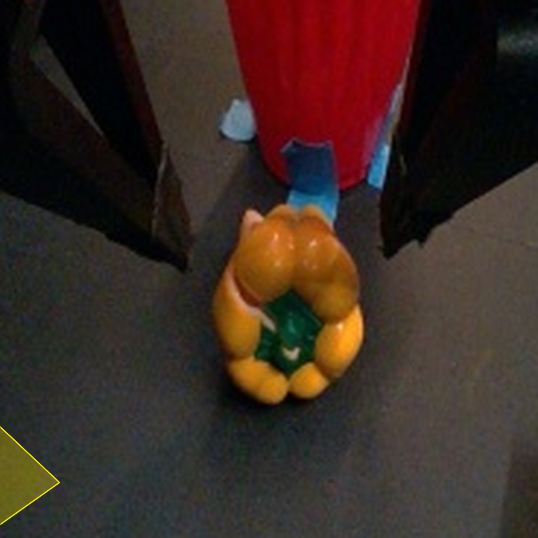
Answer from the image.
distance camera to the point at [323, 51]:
0.17 m
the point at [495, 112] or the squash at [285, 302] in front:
the point at [495, 112]
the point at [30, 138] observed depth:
0.08 m
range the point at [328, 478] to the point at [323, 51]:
0.12 m
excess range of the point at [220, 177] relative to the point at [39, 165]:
0.14 m
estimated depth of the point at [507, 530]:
0.14 m
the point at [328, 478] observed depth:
0.16 m
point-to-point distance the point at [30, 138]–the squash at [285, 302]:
0.09 m
